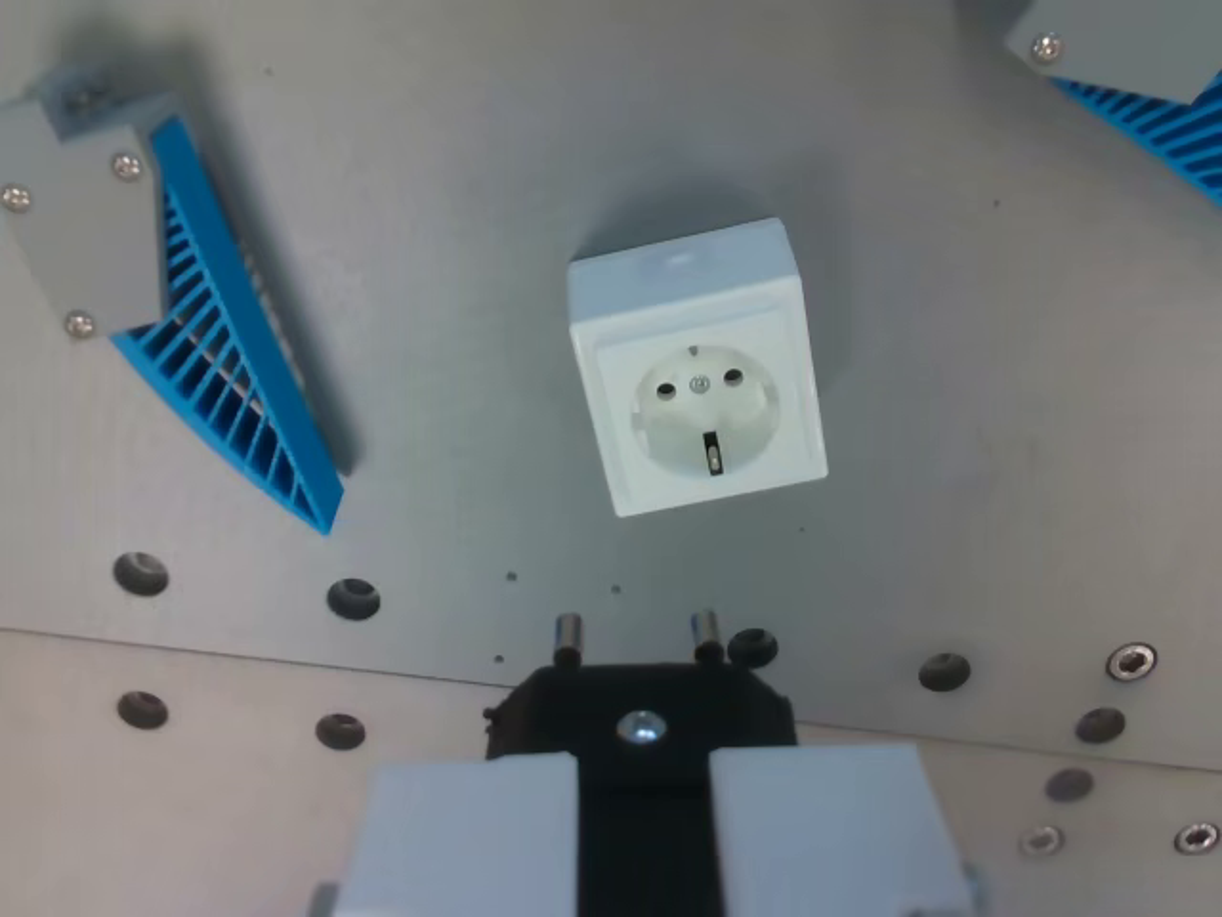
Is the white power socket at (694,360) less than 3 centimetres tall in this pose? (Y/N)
N
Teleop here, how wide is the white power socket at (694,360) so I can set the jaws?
About 5.9 centimetres across.
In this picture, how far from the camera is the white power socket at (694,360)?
It's about 31.4 centimetres away.
